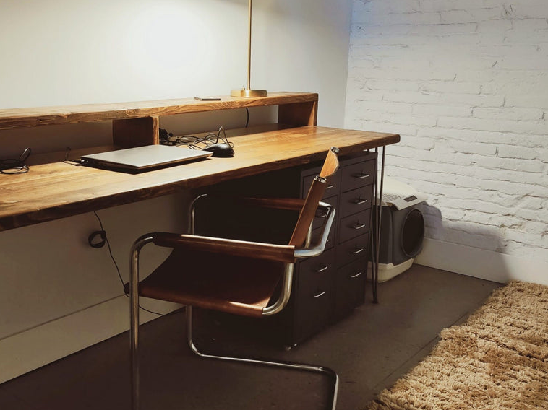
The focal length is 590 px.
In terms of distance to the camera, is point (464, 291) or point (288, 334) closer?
point (288, 334)

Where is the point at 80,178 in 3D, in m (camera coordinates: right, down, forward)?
(-0.52, -0.07, 1.57)

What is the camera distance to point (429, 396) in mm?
1940

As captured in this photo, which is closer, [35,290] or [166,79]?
[35,290]

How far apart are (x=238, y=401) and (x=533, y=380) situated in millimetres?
1047

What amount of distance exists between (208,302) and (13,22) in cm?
110

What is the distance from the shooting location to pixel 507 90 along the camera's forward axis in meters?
2.92

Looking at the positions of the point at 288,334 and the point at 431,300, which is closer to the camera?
the point at 288,334

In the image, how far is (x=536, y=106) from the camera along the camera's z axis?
286 centimetres

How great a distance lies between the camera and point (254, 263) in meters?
1.77

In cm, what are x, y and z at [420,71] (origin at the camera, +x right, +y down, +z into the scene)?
(78, -71, 317)

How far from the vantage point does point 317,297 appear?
2.31 meters

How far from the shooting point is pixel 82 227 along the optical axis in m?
2.11

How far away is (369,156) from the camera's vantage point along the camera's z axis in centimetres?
250

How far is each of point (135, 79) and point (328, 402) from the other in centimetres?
137

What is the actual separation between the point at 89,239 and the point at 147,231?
283 millimetres

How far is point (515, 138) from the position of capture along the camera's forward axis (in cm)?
293

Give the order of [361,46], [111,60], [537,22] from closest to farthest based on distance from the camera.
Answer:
1. [111,60]
2. [537,22]
3. [361,46]

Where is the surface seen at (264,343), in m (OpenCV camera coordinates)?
(-0.04, 0.55, 2.28)

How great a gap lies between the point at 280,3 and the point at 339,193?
1092 millimetres

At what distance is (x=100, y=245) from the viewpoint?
2.16m

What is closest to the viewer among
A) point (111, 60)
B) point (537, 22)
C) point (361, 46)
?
point (111, 60)

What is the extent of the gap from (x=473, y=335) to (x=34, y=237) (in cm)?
174
